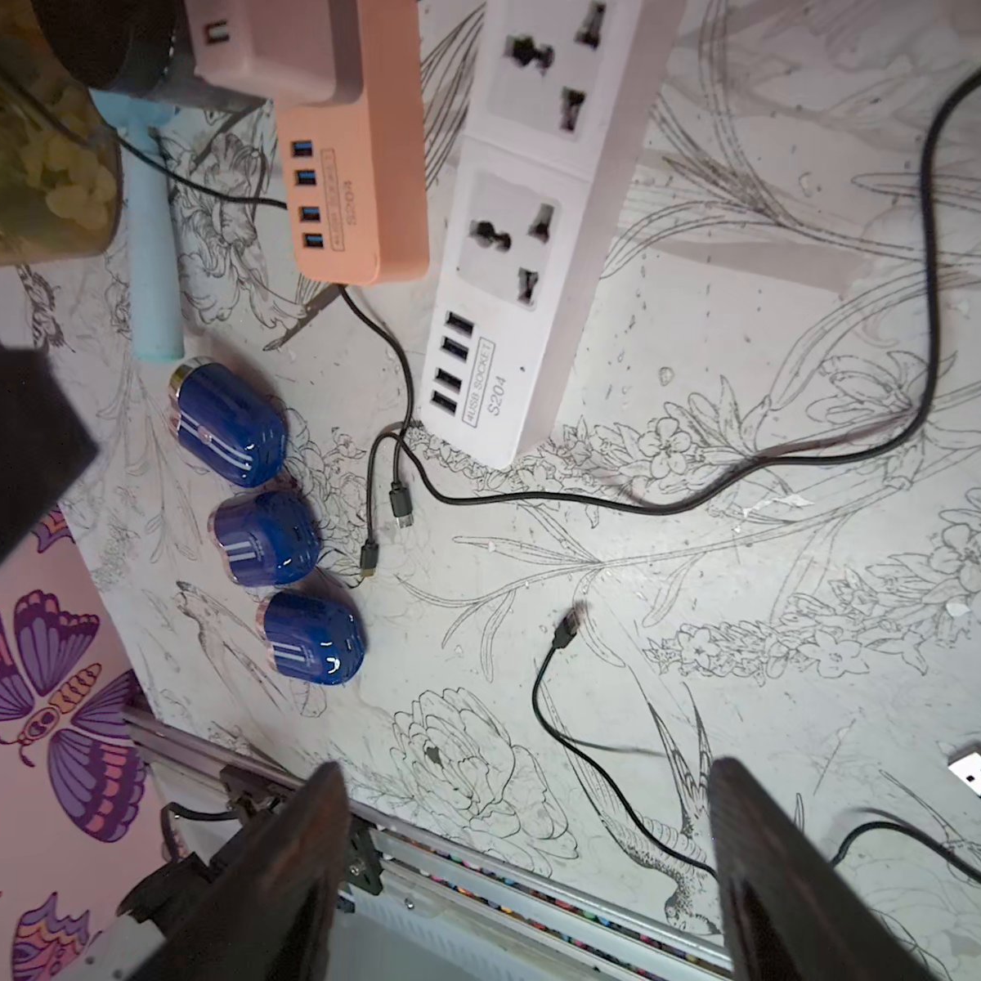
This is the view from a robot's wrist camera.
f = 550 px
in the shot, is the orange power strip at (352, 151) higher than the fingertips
Yes.
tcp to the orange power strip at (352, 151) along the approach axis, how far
17.0 cm.
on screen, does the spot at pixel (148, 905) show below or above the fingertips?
Below.
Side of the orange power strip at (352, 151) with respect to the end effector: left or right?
Left.
